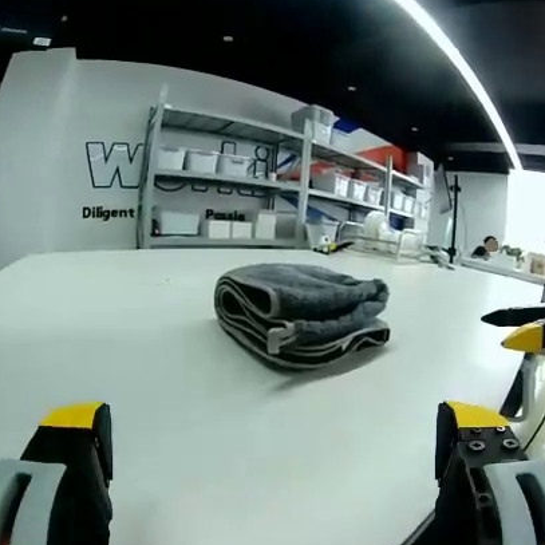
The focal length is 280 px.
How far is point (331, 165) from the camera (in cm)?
376.7
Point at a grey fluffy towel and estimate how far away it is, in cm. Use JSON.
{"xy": [300, 316], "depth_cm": 26.2}
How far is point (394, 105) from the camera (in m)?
3.197
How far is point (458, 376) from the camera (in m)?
0.256
